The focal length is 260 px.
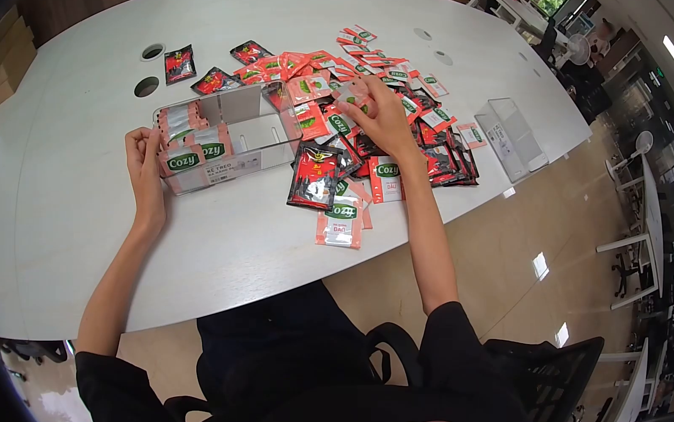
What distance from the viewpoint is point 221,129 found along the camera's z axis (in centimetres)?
31.9

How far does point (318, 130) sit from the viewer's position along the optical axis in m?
0.412

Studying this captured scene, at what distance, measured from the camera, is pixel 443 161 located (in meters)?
0.451

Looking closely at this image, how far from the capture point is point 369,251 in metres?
0.386

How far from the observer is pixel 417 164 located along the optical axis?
1.242 ft

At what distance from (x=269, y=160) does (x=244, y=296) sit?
0.206 m

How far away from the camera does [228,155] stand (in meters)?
0.333

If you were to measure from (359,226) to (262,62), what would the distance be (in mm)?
366

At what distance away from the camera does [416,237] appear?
0.383 meters

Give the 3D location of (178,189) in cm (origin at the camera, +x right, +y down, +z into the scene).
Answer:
(-22.9, -2.5, 32.4)

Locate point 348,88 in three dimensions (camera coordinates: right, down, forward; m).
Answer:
(0.016, -0.189, 0.372)

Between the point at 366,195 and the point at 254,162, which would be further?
the point at 366,195

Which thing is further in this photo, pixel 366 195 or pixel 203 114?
pixel 366 195

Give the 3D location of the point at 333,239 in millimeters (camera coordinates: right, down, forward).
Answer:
(-5, 40, 373)

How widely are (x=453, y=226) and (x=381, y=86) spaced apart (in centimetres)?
104.8

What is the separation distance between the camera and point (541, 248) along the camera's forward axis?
1.450 m

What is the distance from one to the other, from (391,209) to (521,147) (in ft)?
1.494

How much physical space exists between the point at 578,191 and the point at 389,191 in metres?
2.633

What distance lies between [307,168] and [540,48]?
254.1 centimetres

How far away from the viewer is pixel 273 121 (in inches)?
16.33
